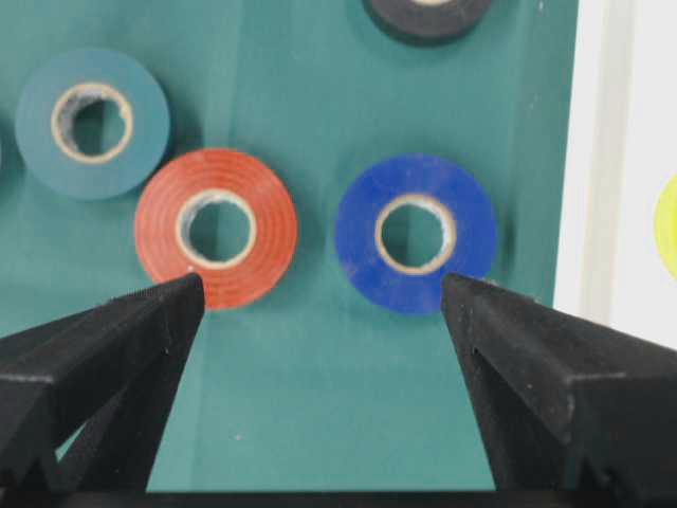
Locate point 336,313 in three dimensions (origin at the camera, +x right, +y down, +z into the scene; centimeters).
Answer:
(0.0, 2.4, 32.8)

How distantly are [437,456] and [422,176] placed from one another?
13.4cm

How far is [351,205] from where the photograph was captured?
0.31m

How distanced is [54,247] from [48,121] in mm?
59

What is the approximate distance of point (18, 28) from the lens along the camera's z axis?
32.5 cm

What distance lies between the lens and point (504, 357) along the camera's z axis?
0.11 meters

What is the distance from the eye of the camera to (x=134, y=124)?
31.1 centimetres

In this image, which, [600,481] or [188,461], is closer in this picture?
[600,481]

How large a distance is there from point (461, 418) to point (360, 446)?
5.1 cm

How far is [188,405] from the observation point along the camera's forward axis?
1.076ft

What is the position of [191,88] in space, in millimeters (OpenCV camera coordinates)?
(-69, -83, 326)

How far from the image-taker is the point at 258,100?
1.072 ft

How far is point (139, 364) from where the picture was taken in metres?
0.12

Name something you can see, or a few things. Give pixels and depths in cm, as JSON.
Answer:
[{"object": "blue roll", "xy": [415, 233], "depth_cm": 32.8}, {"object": "orange roll", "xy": [216, 227], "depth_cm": 32.7}]

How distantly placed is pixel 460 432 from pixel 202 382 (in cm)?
12.6

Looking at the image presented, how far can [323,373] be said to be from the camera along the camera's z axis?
32.9cm

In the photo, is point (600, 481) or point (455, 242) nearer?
point (600, 481)
